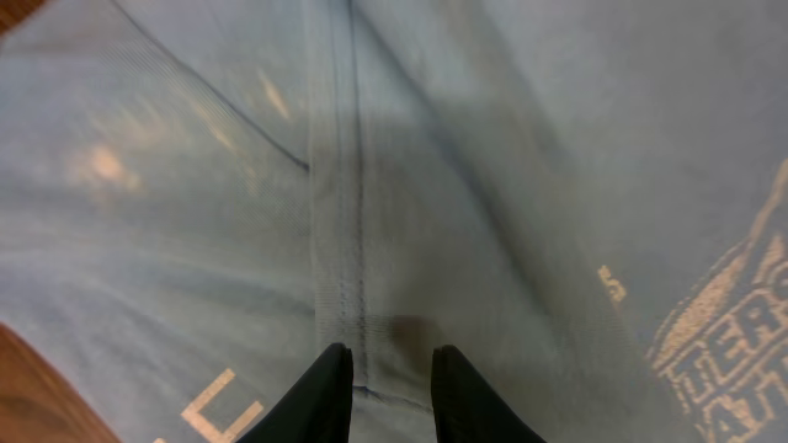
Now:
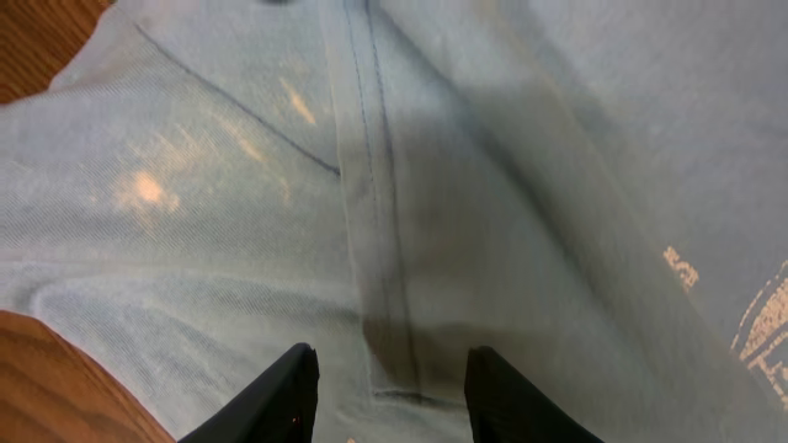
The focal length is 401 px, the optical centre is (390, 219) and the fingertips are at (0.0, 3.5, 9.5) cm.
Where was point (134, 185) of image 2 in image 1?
[91, 158]
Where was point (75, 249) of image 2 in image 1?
[17, 220]
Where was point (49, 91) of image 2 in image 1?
[4, 50]
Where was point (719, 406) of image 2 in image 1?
[633, 409]
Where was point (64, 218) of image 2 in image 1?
[9, 188]
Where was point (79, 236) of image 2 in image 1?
[23, 207]
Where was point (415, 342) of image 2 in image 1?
[366, 337]
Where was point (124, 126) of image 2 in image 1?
[86, 97]
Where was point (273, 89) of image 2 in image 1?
[250, 79]
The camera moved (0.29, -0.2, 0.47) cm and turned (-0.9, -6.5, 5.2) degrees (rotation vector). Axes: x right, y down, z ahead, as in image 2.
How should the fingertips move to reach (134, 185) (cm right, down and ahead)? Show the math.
Same point in image 1: (91, 158)
Lens distortion: small, but the point shifts too little to triangulate reliably
Depth: about 13.1 cm
Right of the camera = (x - centre x) * depth / focal length = (134 - 390) * 13.1 / 401 = -8.4 cm
Down from the camera = (y - centre y) * depth / focal length = (185 - 219) * 13.1 / 401 = -1.1 cm
Offset = (right, down, depth) - fingertips = (-8.4, -1.1, 13.1) - (0.0, 3.5, 9.5) = (-8.4, -4.6, 3.6) cm
Between the fingers? no
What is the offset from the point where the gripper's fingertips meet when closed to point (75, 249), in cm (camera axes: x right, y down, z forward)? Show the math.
Same point in image 1: (17, 220)
Lens distortion: small
Without the rotation = (17, 220) rotated by (0.9, 6.5, -5.2) degrees = (95, 243)
Shift in x = 95 - 75 = 20 px
Pixels from centre = 95 - 390 = -295 px
Depth = (focal length * move right - pixels from centre * move ahead) / shift = (401 * 0.29 - (-295) * 0.47) / 20 = (116.29 - (-138.65)) / 20 = 254.94 / 20 = 12.7 cm
Right of the camera: about -10.1 cm
Down from the camera: about 0.9 cm
Offset = (right, down, depth) - fingertips = (-10.1, 0.9, 12.7) - (0.0, 3.5, 9.5) = (-10.1, -2.6, 3.2) cm
Between the fingers? no
